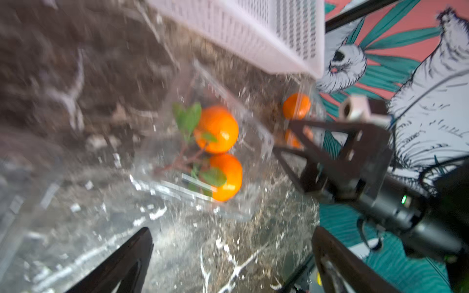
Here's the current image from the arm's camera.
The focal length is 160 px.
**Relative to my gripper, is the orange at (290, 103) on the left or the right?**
Right

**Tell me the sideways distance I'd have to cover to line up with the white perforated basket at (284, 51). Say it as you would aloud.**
Right: eight centimetres

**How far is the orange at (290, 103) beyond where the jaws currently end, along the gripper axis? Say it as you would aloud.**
Thirty-two centimetres

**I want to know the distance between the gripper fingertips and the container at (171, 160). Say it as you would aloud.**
Fourteen centimetres

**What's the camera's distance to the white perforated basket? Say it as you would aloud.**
Twenty-four centimetres

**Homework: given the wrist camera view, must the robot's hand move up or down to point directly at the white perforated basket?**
Up

